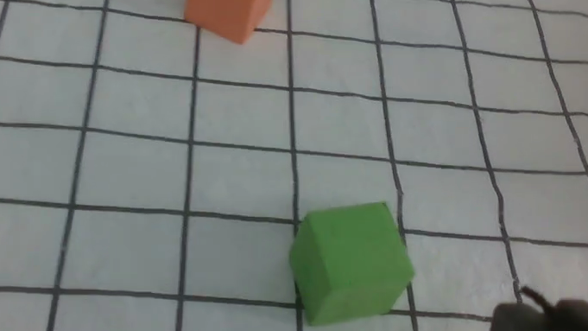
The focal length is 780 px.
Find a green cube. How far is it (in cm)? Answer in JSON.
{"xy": [350, 263], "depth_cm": 29.0}
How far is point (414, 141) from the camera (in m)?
0.381
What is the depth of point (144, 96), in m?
0.370
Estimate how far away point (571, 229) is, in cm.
36.4
